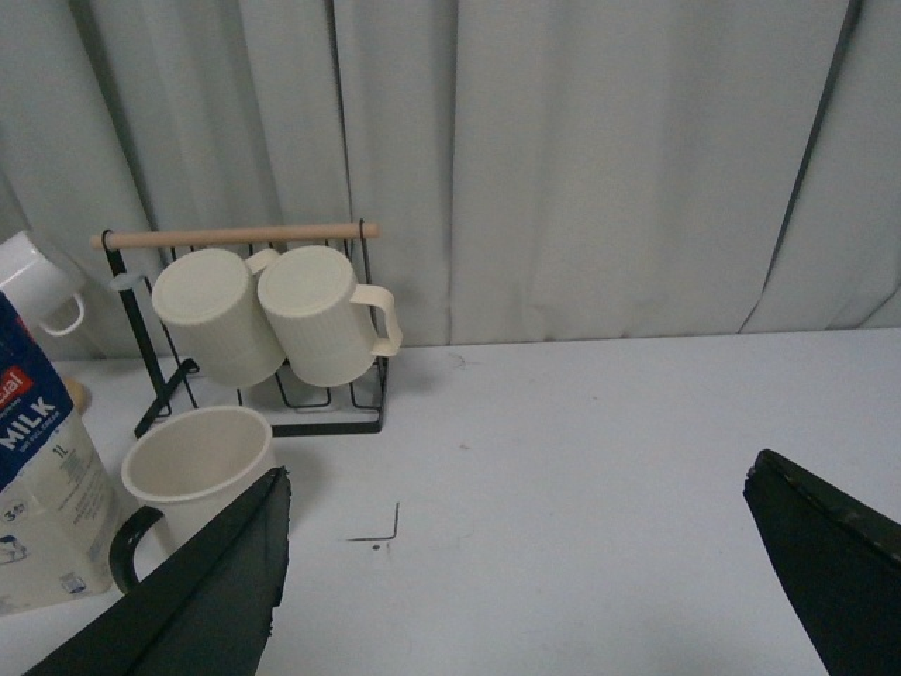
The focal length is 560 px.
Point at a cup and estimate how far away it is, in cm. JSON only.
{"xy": [314, 302], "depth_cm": 41.9}
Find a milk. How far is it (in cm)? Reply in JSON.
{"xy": [58, 496], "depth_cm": 34.6}
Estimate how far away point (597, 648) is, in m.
0.341
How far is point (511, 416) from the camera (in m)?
0.540
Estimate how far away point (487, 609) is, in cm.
36.5
